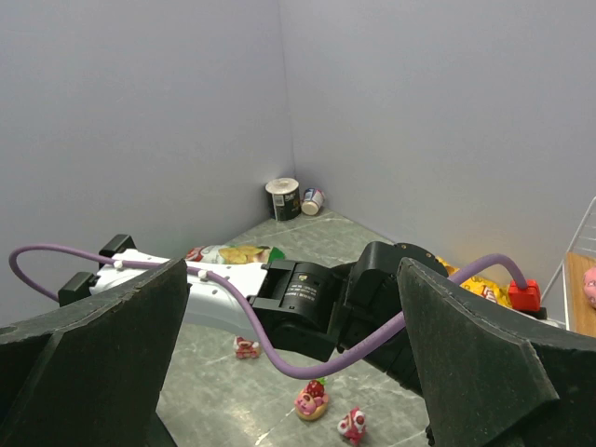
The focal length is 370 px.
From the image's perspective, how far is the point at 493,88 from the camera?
674 mm

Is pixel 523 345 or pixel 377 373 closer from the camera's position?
pixel 523 345

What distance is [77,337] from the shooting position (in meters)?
0.078

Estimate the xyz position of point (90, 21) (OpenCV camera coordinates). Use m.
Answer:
(-0.400, -0.373, 0.675)

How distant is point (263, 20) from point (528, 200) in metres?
0.748

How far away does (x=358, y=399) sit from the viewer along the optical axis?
0.675 meters

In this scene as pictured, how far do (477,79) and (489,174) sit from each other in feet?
0.635

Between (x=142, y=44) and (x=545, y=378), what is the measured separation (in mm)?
877

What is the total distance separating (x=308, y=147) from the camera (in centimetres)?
111.7

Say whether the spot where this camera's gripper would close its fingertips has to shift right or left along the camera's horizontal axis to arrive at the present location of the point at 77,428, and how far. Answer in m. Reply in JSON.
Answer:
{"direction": "left", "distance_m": 0.045}

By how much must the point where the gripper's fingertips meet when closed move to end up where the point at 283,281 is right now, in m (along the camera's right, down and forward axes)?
(-0.015, 0.038, 0.195)

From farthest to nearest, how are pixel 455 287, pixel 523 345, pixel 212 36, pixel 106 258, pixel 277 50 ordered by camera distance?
pixel 277 50 > pixel 212 36 > pixel 106 258 > pixel 455 287 > pixel 523 345

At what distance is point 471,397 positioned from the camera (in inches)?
3.30

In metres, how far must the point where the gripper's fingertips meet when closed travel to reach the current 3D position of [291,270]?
0.204

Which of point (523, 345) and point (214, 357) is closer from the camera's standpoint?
point (523, 345)

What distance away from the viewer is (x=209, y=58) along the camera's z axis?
85.9cm

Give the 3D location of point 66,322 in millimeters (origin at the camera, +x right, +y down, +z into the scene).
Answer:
(-54, 23, 82)

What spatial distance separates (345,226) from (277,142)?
329 mm

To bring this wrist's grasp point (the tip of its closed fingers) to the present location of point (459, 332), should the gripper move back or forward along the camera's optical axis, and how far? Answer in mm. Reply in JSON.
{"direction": "back", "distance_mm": 60}

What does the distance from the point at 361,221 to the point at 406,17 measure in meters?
0.559

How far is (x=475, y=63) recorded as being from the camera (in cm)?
67.6

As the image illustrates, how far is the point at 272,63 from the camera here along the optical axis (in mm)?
989

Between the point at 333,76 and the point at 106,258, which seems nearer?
the point at 106,258

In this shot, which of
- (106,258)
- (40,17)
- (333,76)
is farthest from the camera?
(333,76)

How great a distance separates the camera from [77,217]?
31.20 inches

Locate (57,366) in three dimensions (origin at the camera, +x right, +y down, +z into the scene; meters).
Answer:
(-0.049, 0.029, 0.072)

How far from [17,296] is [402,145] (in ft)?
3.016
